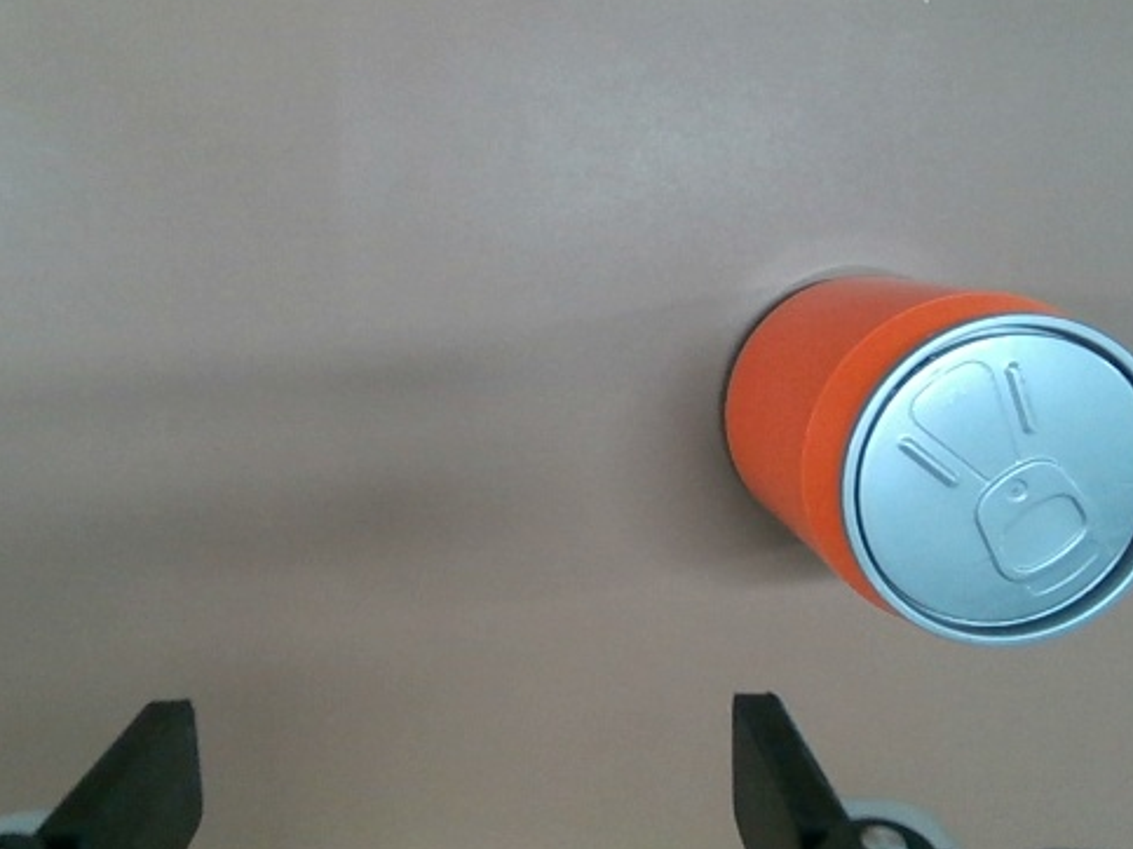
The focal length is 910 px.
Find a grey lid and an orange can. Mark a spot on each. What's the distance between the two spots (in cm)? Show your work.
Grey lid: at (1014, 456), depth ≈ 43.2 cm
Orange can: at (967, 446), depth ≈ 43.1 cm
Gap in the image plane ≈ 2.4 cm
Depth gap = 43.2 − 43.1 = 0.1 cm
Distance = √(gap in the image plane² + depth gap²) = √(2.4² + 0.1²) = 2.4 cm
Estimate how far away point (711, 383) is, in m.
0.63
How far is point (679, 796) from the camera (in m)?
0.68
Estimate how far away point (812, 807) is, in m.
0.11
